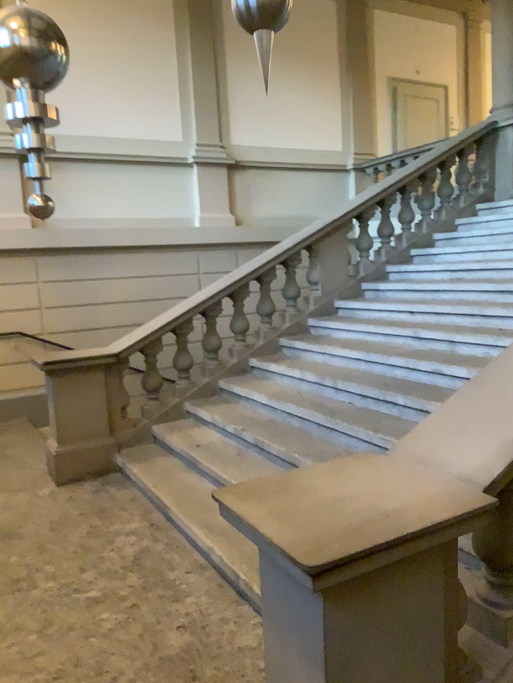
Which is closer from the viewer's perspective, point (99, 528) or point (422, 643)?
point (422, 643)

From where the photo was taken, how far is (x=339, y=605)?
1359mm

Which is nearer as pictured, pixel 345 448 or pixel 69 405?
pixel 345 448

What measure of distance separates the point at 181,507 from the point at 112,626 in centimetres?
99

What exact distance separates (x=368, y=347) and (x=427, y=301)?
0.73 m

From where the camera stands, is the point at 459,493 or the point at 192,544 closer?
the point at 459,493

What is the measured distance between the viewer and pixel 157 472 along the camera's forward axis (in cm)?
407

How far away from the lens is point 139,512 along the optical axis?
12.3ft

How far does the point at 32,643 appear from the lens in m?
2.46

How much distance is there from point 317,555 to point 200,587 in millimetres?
1836

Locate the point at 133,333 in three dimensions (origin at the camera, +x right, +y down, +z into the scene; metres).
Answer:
(-1.00, 0.00, 4.69)

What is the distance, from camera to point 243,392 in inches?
185

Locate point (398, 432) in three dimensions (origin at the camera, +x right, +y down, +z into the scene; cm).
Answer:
(84, 58, 334)

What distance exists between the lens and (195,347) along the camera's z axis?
16.3ft

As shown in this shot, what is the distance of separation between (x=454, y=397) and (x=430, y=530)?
0.65m

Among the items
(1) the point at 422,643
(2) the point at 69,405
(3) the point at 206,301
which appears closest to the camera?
(1) the point at 422,643

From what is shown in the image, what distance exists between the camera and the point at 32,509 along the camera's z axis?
12.8 feet

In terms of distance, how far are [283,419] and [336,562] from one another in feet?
9.27

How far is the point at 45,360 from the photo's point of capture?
439 cm

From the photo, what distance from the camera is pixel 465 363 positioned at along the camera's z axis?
363cm

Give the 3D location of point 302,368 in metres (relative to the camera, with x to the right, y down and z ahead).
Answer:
(0.37, 0.27, 4.54)

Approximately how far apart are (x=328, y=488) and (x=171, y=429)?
3330 millimetres

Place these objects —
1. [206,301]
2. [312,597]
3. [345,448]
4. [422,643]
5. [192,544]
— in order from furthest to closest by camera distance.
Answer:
[206,301], [345,448], [192,544], [422,643], [312,597]
